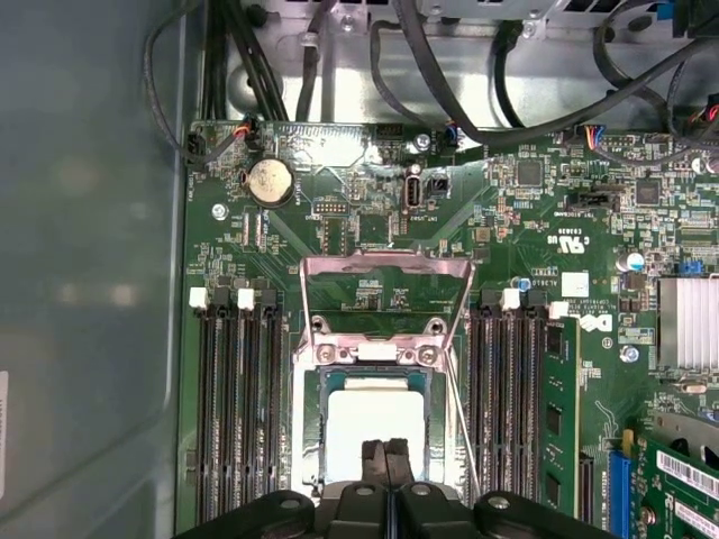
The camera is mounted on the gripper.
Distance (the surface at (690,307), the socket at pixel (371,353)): 15.0cm
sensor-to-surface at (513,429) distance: 20.7cm
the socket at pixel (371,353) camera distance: 20.4cm
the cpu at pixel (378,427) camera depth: 20.0cm
